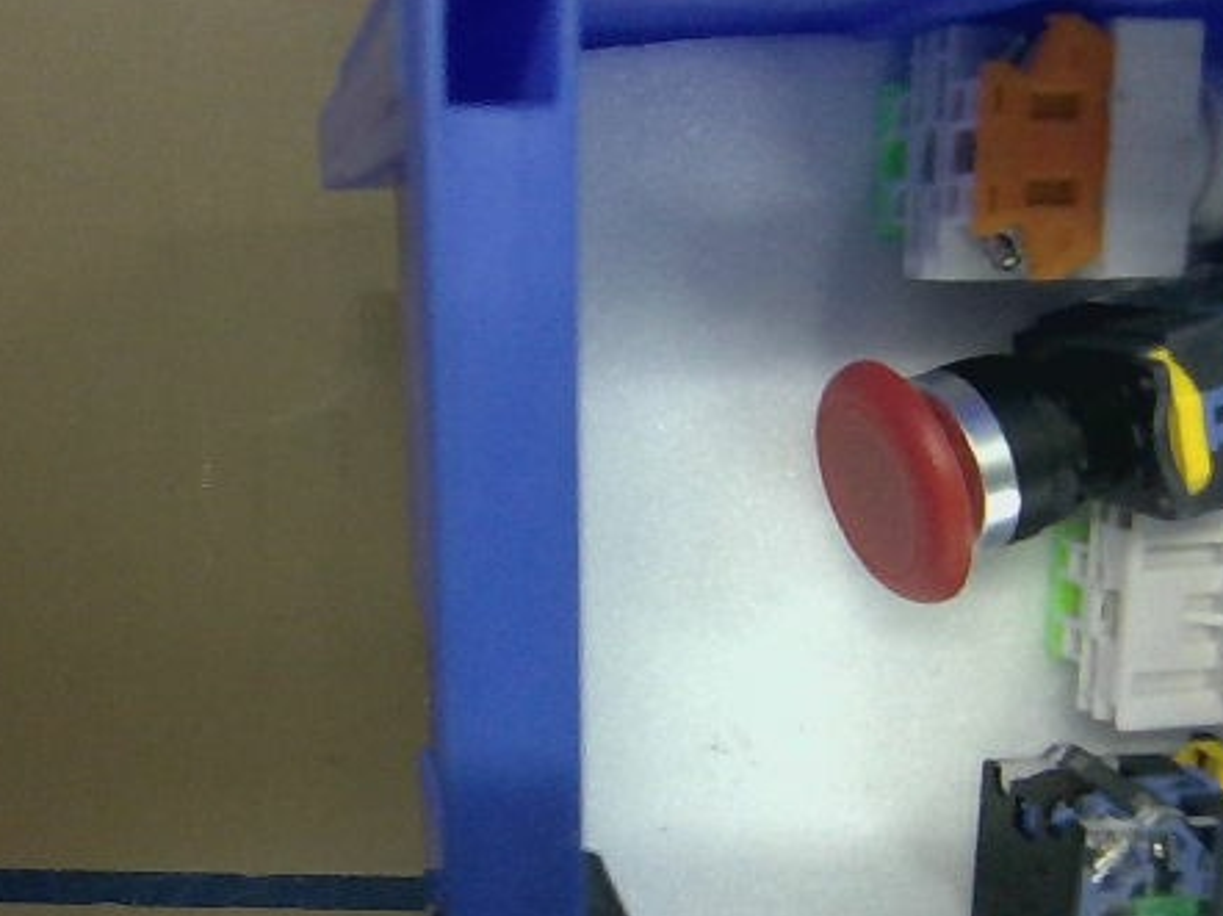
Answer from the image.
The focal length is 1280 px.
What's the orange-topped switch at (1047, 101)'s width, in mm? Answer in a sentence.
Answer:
The real-world width of the orange-topped switch at (1047, 101) is close to 22 millimetres.
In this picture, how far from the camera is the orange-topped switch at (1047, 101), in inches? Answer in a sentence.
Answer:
The camera is separated from the orange-topped switch at (1047, 101) by 8.6 inches.
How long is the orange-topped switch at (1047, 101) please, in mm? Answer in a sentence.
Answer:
The overall length of the orange-topped switch at (1047, 101) works out to 43 millimetres.
